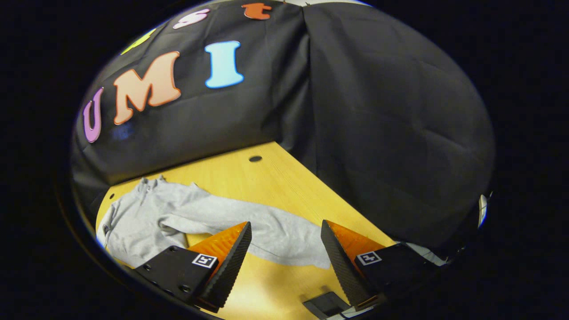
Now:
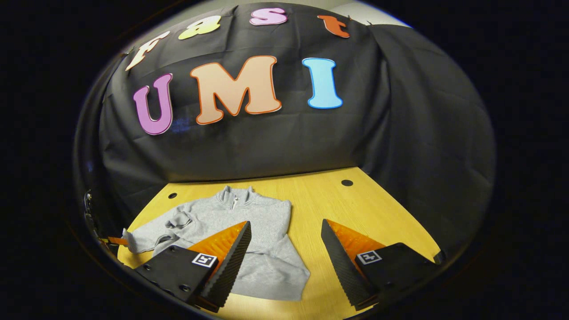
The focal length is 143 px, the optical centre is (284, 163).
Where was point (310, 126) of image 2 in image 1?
[208, 106]
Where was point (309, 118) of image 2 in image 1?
[208, 98]
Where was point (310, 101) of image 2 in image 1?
[208, 82]
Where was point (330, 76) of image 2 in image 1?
[231, 56]
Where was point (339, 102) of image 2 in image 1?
[240, 78]
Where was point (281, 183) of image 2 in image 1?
[188, 168]
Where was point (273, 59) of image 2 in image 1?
[176, 54]
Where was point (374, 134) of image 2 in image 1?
[291, 106]
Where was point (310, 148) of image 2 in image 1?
[212, 128]
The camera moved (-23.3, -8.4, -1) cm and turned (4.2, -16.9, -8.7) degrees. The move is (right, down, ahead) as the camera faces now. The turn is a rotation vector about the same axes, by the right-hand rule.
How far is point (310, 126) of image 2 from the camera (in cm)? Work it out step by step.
Same point in image 1: (208, 106)
Lens distortion: too large to triangulate
Depth ≈ 60.1 cm
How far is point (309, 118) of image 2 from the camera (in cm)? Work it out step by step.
Same point in image 1: (208, 98)
Lens distortion: too large to triangulate
Depth ≈ 58.9 cm
